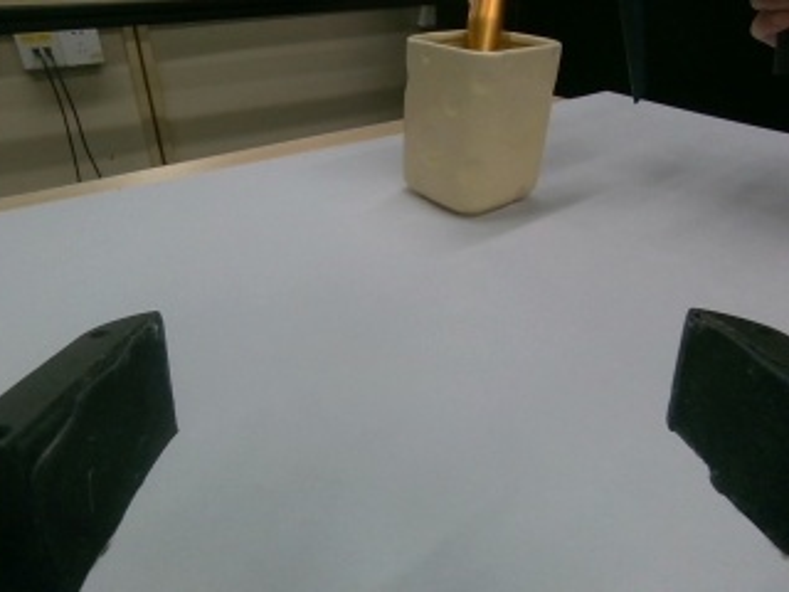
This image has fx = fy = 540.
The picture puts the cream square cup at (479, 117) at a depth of 33.4 cm.
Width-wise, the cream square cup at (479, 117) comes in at 9.8 cm.
